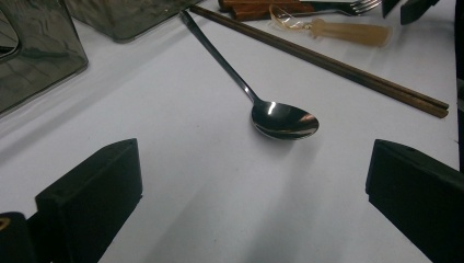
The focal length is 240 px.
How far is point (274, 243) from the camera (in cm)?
12.2
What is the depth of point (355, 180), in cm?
15.1
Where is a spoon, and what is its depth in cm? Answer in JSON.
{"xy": [282, 122], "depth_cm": 15.4}
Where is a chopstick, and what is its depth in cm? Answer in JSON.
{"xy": [409, 96], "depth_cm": 19.8}
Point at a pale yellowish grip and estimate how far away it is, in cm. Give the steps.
Location: (369, 35)
Endpoints: (311, 28), (388, 37)
Apparent span = sqrt((388 - 311)**2 + (37 - 28)**2) = 78 px
True span ~ 7.9 cm
Depth = focal length * true span / apparent span = 240 * 7.9 / 78 = 24.3 cm
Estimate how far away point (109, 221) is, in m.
0.065
